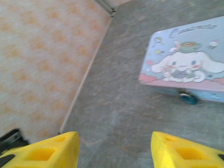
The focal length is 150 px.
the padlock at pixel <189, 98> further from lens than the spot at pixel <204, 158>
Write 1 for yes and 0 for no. 1
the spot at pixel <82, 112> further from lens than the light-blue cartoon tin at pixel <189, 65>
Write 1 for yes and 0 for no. 1
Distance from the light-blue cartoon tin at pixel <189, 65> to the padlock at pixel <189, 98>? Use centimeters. 6.7
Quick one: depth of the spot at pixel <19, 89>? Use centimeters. 59.5
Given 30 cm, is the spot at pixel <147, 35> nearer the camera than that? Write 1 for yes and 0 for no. 0
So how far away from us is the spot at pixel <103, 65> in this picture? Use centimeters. 58.4
